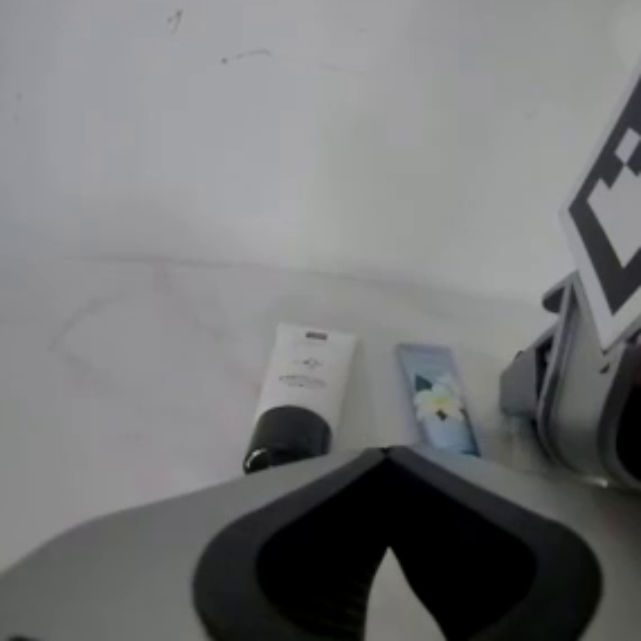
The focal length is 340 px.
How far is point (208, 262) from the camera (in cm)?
30.8
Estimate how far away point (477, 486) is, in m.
0.076
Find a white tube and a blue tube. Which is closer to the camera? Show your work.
White tube: at (302, 392), depth ≈ 14.2 cm
Blue tube: at (437, 396), depth ≈ 16.9 cm
Comparison: 14.2 < 16.9
Closer to the camera: white tube
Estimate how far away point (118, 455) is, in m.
0.120
